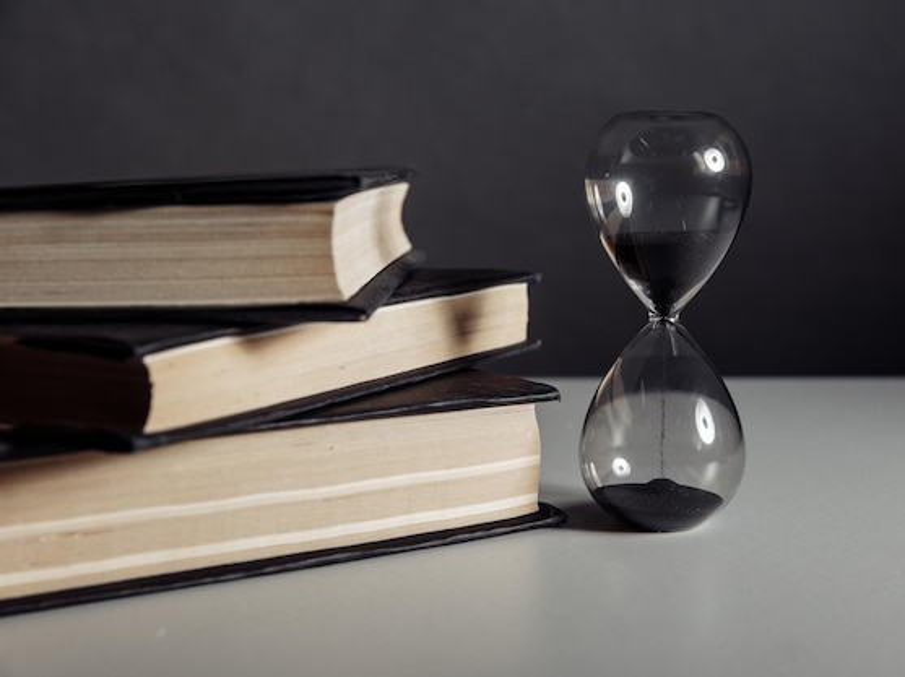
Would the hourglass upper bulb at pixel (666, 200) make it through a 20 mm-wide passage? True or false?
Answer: false
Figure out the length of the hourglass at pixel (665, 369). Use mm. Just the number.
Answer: 151
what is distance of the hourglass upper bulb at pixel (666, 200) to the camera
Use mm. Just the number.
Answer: 757
